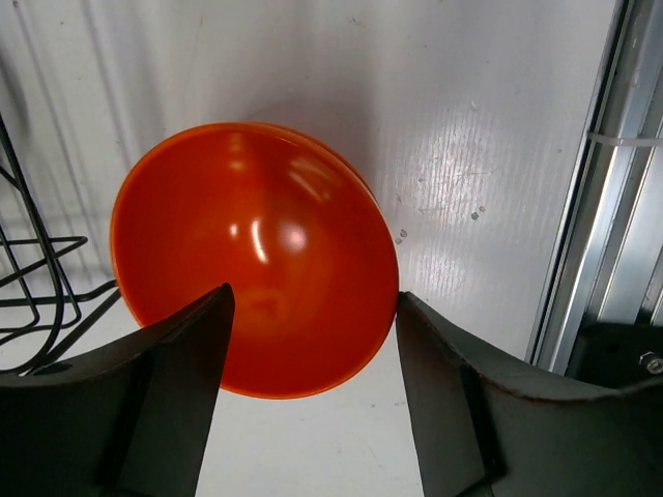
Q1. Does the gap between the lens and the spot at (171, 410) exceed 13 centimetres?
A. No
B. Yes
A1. A

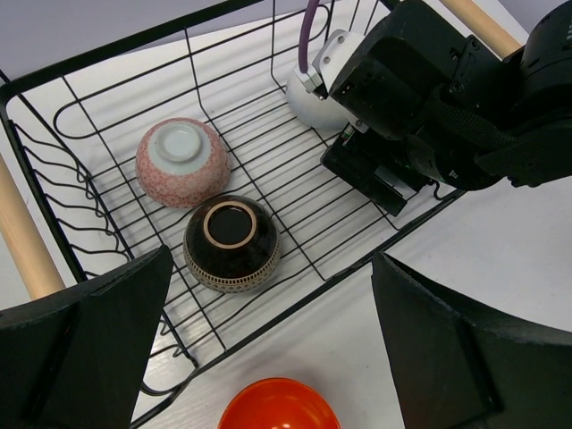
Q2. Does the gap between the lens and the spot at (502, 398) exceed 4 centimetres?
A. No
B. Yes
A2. B

